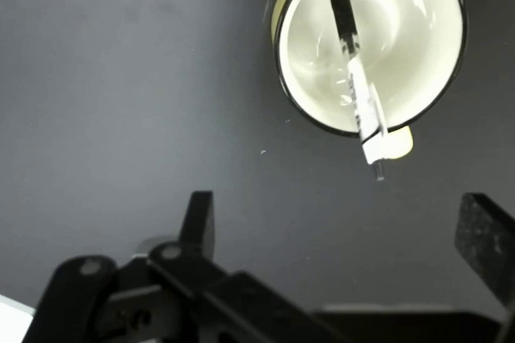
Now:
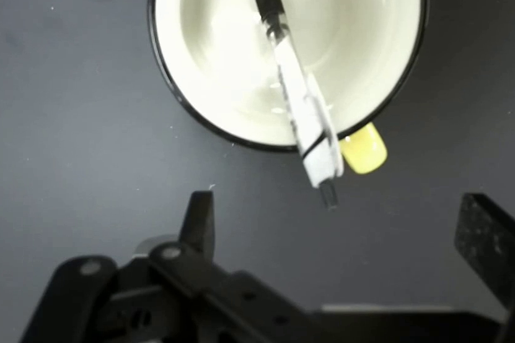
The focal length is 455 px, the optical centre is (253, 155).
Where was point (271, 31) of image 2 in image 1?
[346, 48]
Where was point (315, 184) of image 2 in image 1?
[370, 161]
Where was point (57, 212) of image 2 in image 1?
[138, 155]
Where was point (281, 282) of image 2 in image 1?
[301, 235]
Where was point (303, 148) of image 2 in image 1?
[363, 136]
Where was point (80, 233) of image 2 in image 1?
[153, 174]
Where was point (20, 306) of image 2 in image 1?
[92, 225]
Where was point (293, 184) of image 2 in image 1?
[326, 160]
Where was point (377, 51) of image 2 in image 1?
[421, 74]
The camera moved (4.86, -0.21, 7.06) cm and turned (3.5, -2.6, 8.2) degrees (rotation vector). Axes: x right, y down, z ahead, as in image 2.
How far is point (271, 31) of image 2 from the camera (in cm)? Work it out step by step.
Match in image 1: (346, 48)
Lens distortion: small
Corrected for the turn = (346, 48) rotated by (-3.5, 2.6, -8.2) degrees = (352, 62)
Disparity in x = 352 - 271 = 81 px
Pixels from centre = 352 - 253 = 99 px
Depth = (focal length * move right - pixels from centre * move ahead) / disparity = (455 * 4.86 - 99 * 7.06) / 81 = (2211.3 - 698.94) / 81 = 1512.36 / 81 = 18.7 cm
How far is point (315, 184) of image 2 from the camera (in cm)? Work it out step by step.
Match in image 1: (370, 161)
Lens distortion: small
Corrected for the turn = (370, 161) rotated by (-3.5, 2.6, -8.2) degrees = (394, 171)
Disparity in x = 394 - 315 = 79 px
Pixels from centre = 394 - 253 = 141 px
Depth = (focal length * move right - pixels from centre * move ahead) / disparity = (455 * 4.86 - 141 * 7.06) / 79 = (2211.3 - 995.46) / 79 = 1215.84 / 79 = 15.4 cm
